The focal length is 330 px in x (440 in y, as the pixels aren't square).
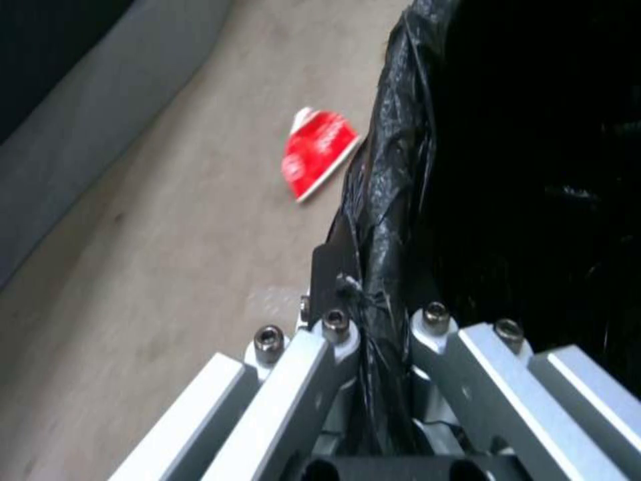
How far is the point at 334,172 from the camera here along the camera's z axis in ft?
2.05

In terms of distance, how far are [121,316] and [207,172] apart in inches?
10.63

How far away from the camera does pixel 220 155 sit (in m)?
0.72

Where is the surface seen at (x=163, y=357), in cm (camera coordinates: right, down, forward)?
(-24.6, 13.3, 51.3)

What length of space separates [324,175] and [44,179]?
561 millimetres

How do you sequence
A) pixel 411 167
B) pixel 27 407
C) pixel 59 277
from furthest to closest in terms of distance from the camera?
pixel 59 277
pixel 27 407
pixel 411 167

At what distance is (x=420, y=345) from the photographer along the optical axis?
0.10 m

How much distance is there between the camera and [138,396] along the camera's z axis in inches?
19.26

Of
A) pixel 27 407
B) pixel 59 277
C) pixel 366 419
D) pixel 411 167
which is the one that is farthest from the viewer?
pixel 59 277

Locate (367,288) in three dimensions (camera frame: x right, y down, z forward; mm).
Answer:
(15, 11, 108)

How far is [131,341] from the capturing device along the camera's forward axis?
538mm

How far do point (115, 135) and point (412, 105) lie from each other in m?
0.81

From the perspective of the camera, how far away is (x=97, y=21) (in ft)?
2.04

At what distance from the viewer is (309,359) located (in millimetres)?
83

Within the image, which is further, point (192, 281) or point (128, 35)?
point (128, 35)

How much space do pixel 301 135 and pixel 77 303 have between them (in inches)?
18.58

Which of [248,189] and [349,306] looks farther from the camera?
[248,189]

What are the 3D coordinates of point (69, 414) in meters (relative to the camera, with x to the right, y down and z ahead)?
(-0.385, 0.195, 0.496)

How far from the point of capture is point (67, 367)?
0.54m

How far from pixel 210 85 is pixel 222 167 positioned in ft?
0.85

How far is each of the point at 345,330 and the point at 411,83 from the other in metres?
0.09

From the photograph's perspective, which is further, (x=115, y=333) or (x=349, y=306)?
(x=115, y=333)

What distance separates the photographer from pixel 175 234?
2.073 ft
